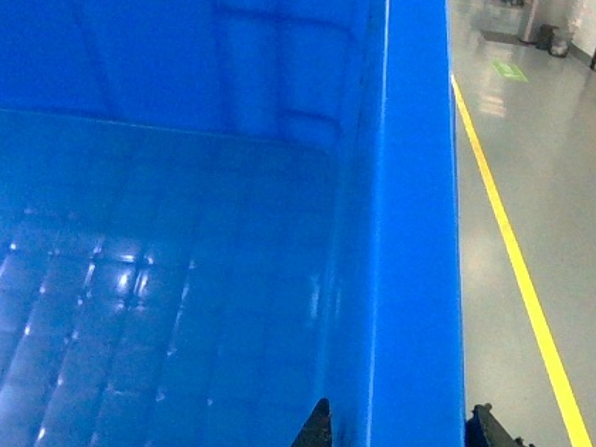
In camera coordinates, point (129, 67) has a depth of 277 millimetres.
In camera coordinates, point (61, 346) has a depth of 247 millimetres.
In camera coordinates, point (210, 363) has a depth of 241 millimetres.
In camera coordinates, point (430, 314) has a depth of 86 millimetres.
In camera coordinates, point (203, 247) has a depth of 276 millimetres.
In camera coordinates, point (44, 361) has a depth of 243 millimetres.
